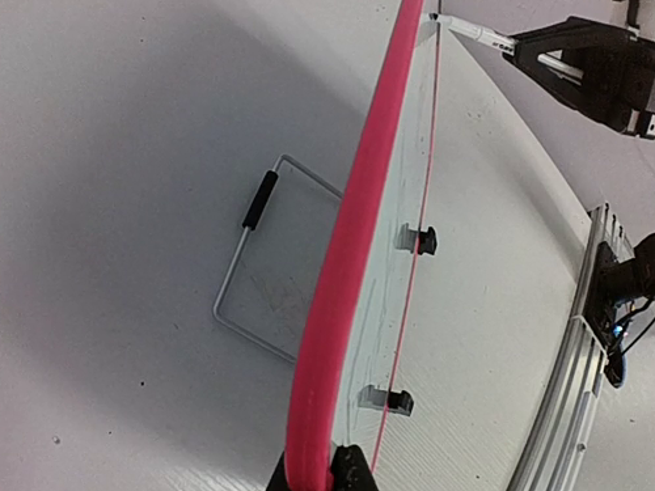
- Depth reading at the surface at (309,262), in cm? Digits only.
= 35.8
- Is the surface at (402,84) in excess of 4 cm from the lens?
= yes
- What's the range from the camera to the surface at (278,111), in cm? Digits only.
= 39.9
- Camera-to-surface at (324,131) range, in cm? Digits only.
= 42.2
